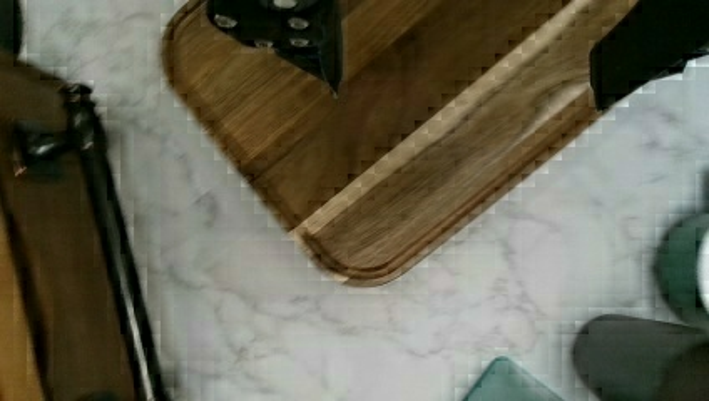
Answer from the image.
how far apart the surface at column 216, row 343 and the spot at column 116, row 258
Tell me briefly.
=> Estimated: 125 millimetres.
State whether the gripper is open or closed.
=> The gripper is open.
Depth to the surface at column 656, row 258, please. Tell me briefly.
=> Approximately 431 millimetres.
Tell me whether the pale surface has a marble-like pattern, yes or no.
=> Yes, it has grey marble-like veining.
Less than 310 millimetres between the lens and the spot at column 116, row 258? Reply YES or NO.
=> NO
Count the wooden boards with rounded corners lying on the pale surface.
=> There is one.
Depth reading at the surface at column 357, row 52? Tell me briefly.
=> Close to 462 millimetres.
